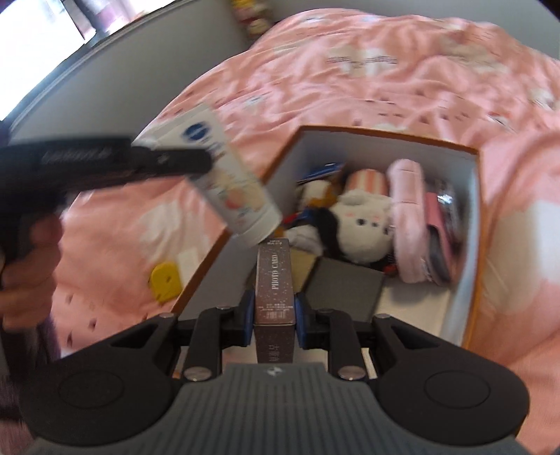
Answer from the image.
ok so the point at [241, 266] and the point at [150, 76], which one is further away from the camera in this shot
point at [150, 76]
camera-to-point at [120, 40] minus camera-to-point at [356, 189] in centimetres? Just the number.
75.8
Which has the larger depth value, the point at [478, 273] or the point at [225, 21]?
point at [225, 21]
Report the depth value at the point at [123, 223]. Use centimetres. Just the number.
37.1
